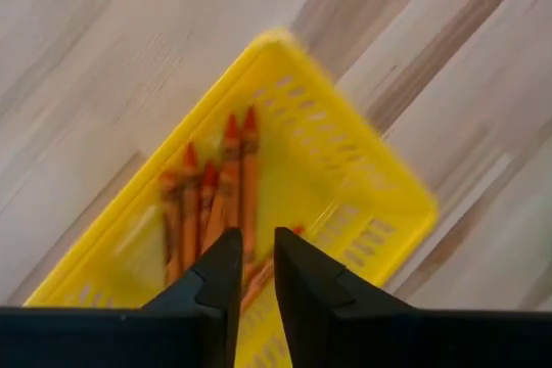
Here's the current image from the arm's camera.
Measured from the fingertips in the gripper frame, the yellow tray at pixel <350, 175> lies 5.1 centimeters to the right, 0.3 centimeters up and 6.5 centimeters forward.
